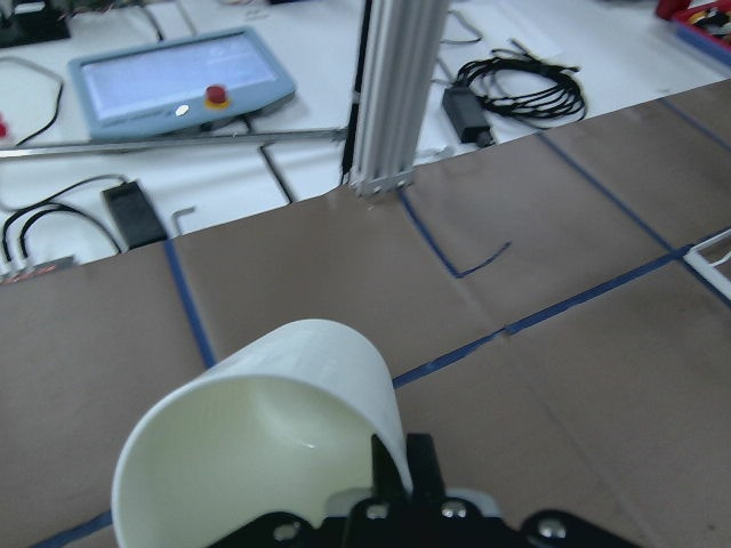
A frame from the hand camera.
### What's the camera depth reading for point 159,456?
17.0 centimetres

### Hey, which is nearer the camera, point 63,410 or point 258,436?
point 258,436

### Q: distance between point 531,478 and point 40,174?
61.7 centimetres

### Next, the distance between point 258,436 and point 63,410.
26.7 centimetres

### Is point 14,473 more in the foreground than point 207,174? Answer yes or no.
yes

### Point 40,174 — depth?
62.0 centimetres

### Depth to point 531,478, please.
40.1 centimetres

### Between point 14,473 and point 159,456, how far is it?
27.6 centimetres

